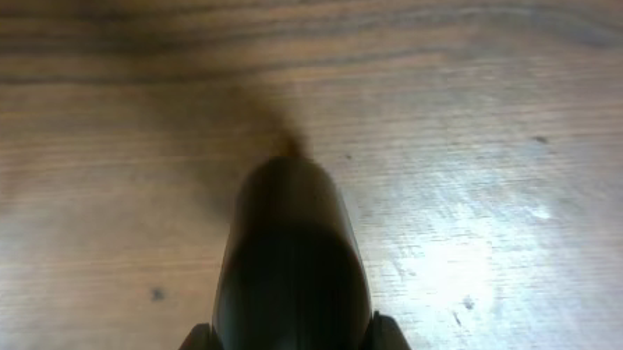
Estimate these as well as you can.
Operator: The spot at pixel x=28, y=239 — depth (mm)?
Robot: 159 mm
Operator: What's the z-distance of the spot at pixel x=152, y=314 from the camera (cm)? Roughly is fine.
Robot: 18 cm
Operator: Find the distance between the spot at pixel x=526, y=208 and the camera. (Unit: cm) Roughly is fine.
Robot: 17 cm
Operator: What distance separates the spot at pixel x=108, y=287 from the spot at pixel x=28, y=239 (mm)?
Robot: 35 mm
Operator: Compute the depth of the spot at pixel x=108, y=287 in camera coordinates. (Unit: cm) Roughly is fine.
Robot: 17 cm
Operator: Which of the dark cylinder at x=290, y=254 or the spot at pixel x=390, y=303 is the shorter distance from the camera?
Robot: the dark cylinder at x=290, y=254
